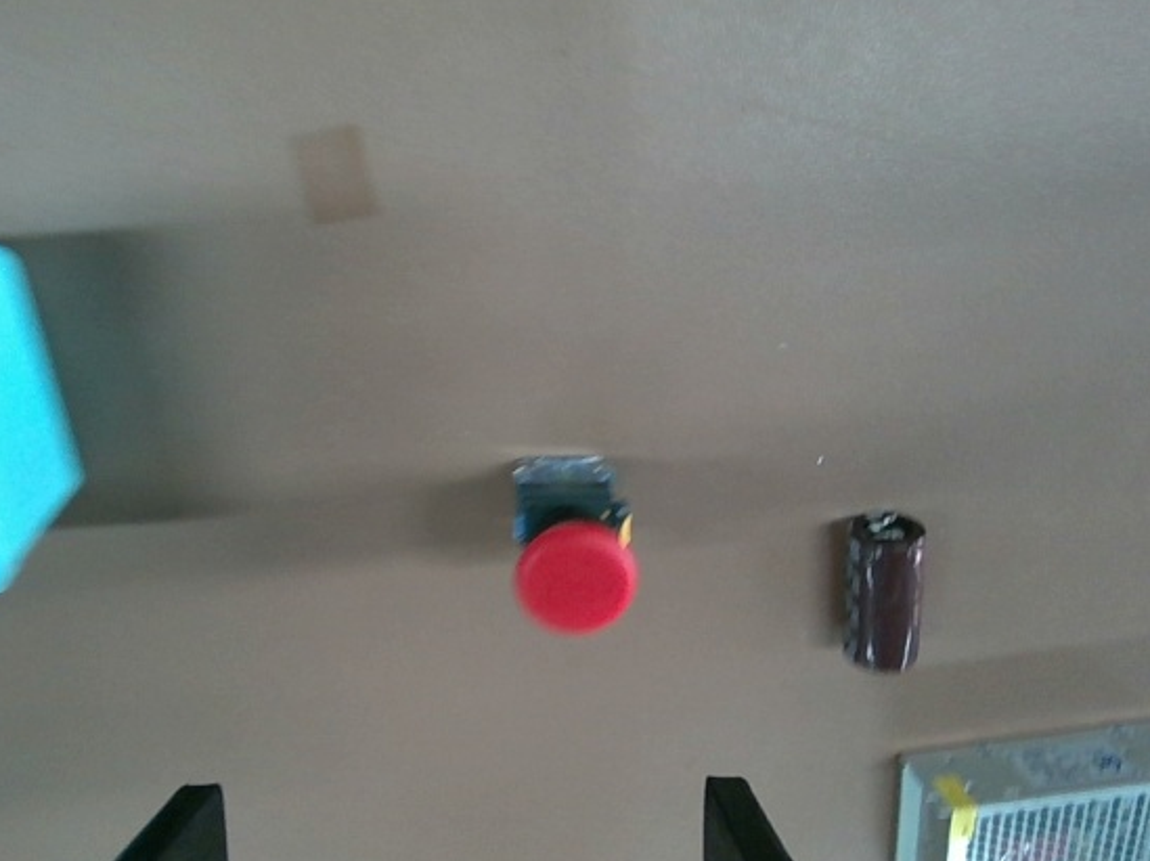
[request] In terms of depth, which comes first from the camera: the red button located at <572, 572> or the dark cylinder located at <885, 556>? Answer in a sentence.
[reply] In the comparison between the red button located at <572, 572> and the dark cylinder located at <885, 556>, the closer to the camera is the red button.
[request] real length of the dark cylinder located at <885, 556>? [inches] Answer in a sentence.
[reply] Taking its longest dimension, the dark cylinder located at <885, 556> measures about 2.6 inches.
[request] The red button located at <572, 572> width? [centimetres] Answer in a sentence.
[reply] The estimated width of the red button located at <572, 572> is 3.8 centimetres.
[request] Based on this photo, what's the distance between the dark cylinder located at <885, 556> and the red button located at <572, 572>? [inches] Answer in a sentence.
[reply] In the real scene, the dark cylinder located at <885, 556> and the red button located at <572, 572> are separated by 5.4 inches, point to point.
